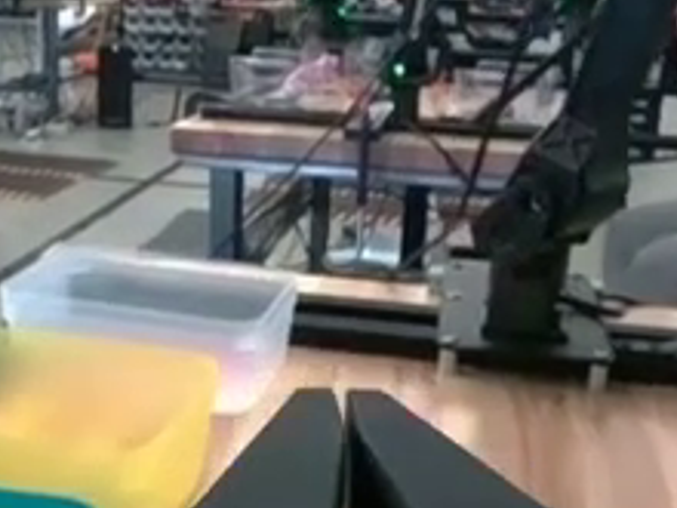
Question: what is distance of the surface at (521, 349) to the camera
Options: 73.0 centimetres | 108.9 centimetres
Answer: 73.0 centimetres

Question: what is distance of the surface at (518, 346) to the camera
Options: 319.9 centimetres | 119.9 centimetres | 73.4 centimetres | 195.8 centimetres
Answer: 73.4 centimetres

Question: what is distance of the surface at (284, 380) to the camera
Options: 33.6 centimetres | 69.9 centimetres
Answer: 69.9 centimetres

